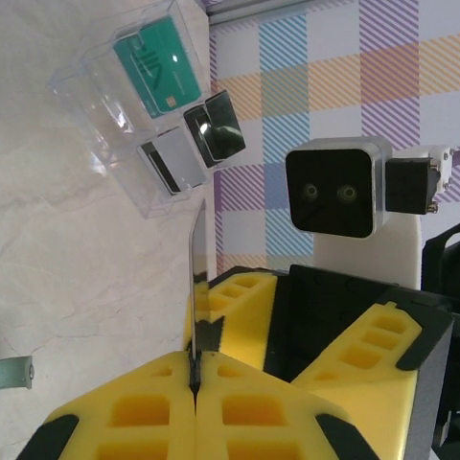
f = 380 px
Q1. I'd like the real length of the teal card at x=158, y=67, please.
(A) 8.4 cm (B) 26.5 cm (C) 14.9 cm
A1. (A) 8.4 cm

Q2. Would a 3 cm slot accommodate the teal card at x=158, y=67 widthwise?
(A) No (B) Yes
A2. (A) No

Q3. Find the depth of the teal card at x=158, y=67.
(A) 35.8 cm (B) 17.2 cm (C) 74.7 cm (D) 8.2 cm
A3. (A) 35.8 cm

